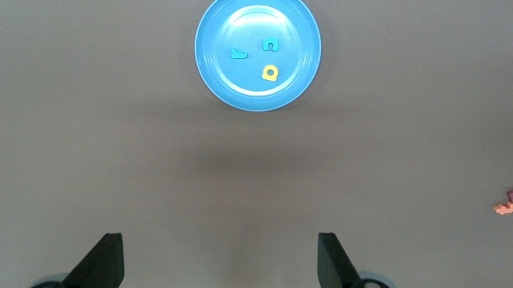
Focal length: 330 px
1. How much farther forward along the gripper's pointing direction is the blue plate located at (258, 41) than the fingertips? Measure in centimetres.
Something like 38.4cm.
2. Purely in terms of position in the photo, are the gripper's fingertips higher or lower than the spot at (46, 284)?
In the photo, the gripper's fingertips appear higher than the spot at (46, 284).
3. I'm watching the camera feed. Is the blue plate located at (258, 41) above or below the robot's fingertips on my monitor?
In the picture, the blue plate located at (258, 41) is above the robot's fingertips.
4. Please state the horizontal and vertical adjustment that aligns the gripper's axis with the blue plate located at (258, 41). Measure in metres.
Shift 0.035m to the right and 0.149m up.
